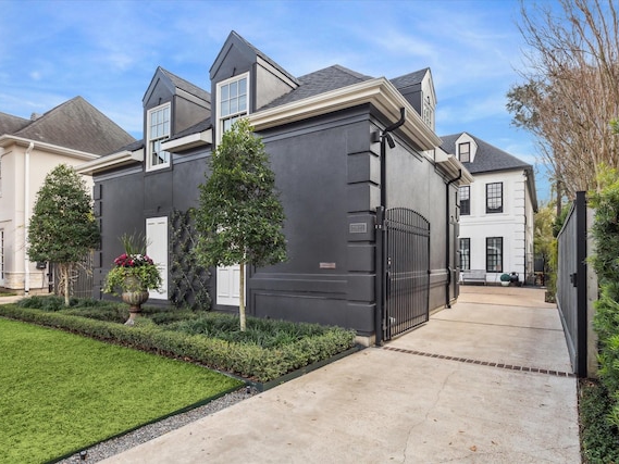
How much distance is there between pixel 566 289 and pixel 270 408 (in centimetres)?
579

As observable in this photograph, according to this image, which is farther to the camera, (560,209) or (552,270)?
(560,209)

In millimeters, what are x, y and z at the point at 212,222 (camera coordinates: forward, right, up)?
(5406, -1441, 148)

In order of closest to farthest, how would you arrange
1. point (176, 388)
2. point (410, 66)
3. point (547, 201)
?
point (176, 388) → point (410, 66) → point (547, 201)

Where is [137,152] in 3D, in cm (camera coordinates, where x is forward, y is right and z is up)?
(1028, -485, 225)

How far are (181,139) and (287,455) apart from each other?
7.78m

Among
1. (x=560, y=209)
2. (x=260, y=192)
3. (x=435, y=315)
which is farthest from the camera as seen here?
(x=560, y=209)

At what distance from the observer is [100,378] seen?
4.49 metres

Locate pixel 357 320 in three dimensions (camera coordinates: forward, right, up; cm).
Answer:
(594, 80, -146)

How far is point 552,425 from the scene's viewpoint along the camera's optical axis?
10.3 ft

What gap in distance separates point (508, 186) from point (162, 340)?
18436 millimetres

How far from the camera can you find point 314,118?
6.58m

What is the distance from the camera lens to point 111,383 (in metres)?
4.32

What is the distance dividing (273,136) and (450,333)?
5209mm

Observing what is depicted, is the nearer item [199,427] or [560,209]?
[199,427]

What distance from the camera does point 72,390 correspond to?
4.09 metres

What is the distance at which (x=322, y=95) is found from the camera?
239 inches

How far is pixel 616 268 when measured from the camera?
2841 millimetres

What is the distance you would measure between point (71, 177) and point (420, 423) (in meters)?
10.7

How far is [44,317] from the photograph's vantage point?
320 inches

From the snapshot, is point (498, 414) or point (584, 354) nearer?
point (498, 414)

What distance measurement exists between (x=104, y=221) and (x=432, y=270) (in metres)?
9.92

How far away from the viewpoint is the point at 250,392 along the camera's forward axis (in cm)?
406
